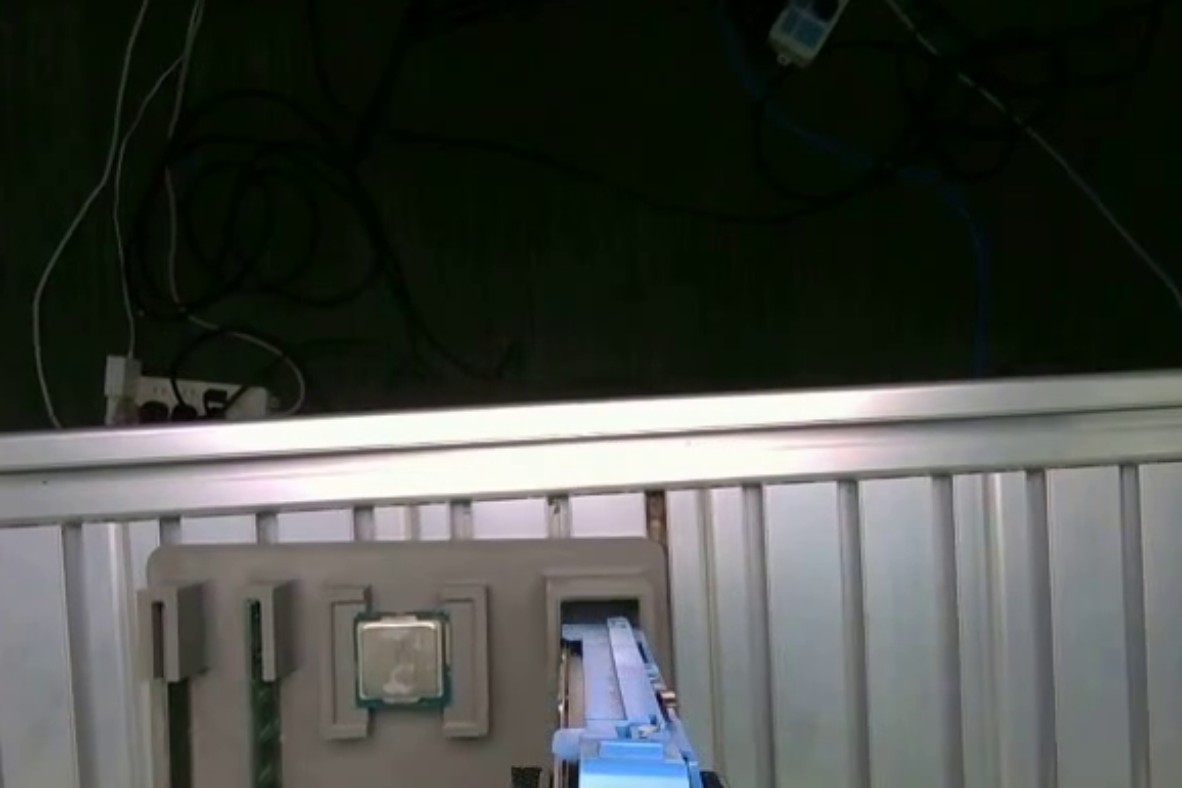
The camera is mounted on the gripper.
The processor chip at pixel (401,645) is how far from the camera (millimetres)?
about 312 millimetres
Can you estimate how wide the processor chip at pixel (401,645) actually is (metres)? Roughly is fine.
about 0.03 metres
